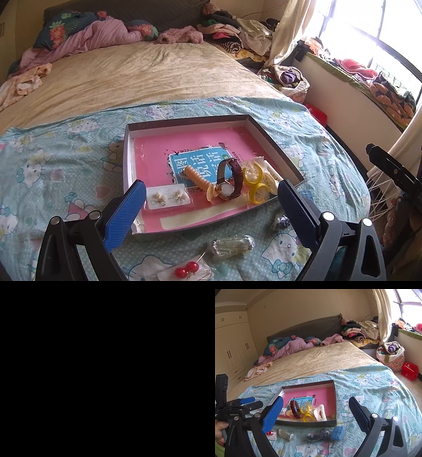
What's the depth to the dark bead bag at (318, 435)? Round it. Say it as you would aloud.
twenty centimetres
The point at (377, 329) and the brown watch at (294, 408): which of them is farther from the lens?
the point at (377, 329)
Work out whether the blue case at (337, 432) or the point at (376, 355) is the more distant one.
the point at (376, 355)
